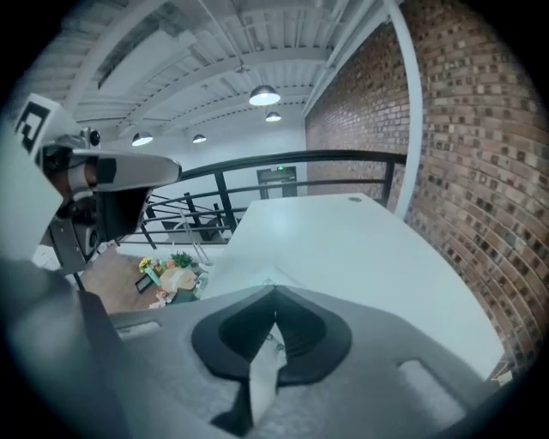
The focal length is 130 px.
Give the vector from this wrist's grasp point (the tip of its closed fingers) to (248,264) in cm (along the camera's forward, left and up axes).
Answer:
(19.7, 5.7, -5.5)

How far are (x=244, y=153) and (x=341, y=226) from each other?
640.8 centimetres

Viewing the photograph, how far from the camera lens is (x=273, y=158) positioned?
2.804 ft

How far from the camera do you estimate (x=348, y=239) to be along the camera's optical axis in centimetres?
33.1

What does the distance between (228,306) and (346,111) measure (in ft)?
8.621

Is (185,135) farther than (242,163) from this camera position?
Yes

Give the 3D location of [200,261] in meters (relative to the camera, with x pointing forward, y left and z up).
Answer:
(1.297, 0.829, -0.458)

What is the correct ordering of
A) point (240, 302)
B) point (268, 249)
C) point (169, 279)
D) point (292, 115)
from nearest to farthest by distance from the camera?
point (240, 302)
point (268, 249)
point (169, 279)
point (292, 115)

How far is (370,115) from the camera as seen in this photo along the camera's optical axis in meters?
1.077

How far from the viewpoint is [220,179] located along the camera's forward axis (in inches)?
38.78

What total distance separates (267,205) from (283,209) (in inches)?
3.94

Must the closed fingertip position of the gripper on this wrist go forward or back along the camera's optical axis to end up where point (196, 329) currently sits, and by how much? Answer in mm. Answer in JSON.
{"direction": "back", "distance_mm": 62}

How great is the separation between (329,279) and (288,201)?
42.8cm

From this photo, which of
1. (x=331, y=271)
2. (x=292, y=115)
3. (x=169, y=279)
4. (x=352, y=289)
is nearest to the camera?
(x=352, y=289)

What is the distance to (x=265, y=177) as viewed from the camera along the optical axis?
6504 millimetres

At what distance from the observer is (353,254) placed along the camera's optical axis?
283mm

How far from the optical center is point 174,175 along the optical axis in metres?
0.104

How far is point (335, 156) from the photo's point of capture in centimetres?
81.0

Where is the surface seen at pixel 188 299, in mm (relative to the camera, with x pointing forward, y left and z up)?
(834, 695, -643)

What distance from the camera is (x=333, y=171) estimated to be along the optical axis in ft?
8.820

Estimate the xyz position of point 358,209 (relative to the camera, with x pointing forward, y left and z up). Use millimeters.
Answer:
(465, -339, 42)

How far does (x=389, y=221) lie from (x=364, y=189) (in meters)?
1.480

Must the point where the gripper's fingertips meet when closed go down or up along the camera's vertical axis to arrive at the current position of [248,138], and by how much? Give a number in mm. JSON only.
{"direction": "up", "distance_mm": 3830}

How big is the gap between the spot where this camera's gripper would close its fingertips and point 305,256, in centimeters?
21.2

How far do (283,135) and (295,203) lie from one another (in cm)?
606.8

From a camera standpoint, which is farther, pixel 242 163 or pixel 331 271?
pixel 242 163
